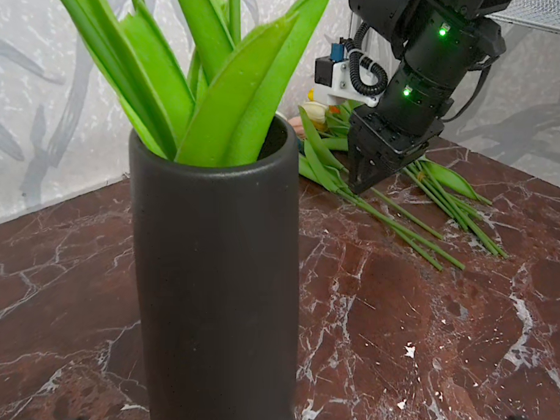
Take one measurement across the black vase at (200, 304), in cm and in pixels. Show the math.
Actual size ≈ 7.8 cm
Opposite edges: (140, 308), (298, 300)
Size in pixels = √((298 − 140)² + (308 − 300)²) = 158 px
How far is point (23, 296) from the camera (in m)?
0.375
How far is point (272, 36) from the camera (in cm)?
14.5
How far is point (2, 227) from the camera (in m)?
0.447
